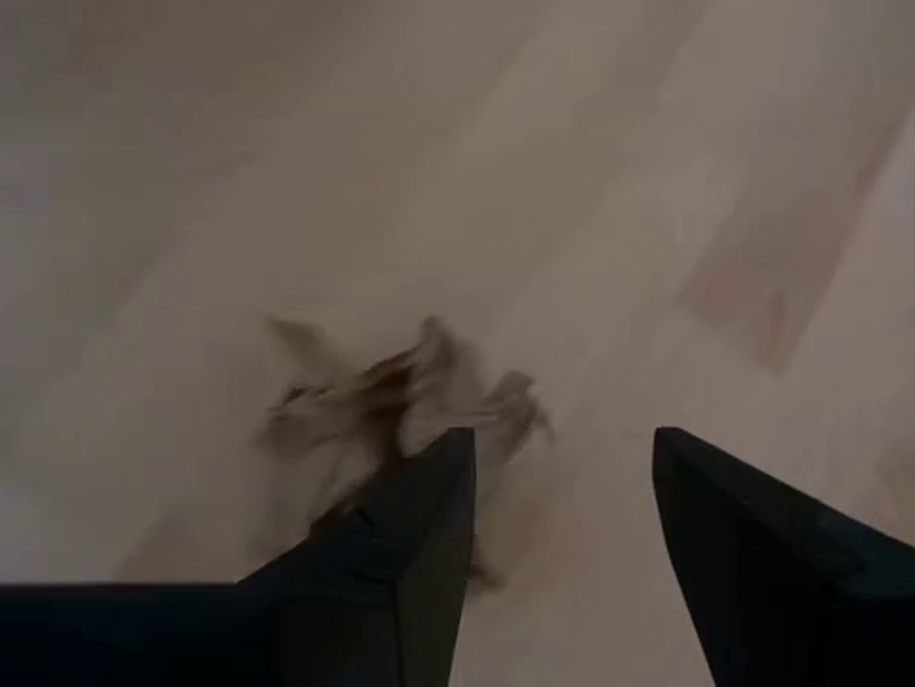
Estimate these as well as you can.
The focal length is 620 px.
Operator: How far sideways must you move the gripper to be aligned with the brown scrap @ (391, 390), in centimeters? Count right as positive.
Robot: -4.4
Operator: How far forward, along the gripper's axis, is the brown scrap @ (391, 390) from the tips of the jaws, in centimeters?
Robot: 6.0
